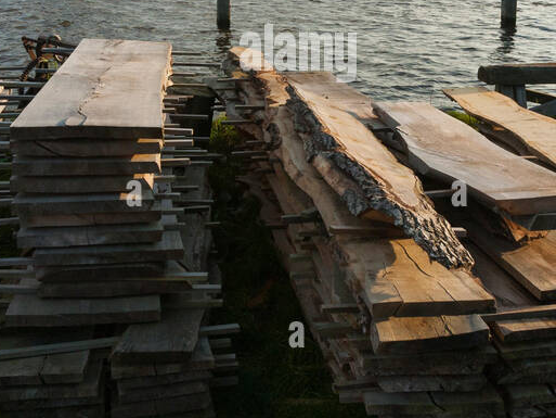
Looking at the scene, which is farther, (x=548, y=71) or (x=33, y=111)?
(x=548, y=71)

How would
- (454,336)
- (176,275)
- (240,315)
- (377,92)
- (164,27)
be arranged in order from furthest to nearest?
(164,27) → (377,92) → (240,315) → (176,275) → (454,336)

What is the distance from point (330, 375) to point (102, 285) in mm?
1824

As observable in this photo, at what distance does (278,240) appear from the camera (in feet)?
24.6

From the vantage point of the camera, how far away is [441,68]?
2013 centimetres

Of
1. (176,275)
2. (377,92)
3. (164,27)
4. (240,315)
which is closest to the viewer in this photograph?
(176,275)

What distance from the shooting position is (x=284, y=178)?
7.54m

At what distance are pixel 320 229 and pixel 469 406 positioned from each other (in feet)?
6.06

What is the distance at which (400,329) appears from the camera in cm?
474

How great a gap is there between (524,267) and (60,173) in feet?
10.9

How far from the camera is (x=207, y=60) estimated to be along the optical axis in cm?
2004

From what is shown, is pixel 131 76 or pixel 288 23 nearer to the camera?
pixel 131 76

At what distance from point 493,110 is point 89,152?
228 inches

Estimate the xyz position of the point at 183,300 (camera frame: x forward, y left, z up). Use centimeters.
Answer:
(578, 68, -64)

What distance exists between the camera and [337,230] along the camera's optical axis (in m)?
5.44

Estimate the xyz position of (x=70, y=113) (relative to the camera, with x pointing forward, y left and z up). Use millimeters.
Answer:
(5877, 1560, 727)

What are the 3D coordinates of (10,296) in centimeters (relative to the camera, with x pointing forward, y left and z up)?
(596, 198, -63)

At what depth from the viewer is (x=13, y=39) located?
74.9ft

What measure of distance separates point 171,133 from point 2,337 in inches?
111

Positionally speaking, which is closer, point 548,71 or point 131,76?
point 131,76

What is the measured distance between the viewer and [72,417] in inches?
213

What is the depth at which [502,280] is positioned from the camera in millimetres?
5634

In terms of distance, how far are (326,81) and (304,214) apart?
147 inches
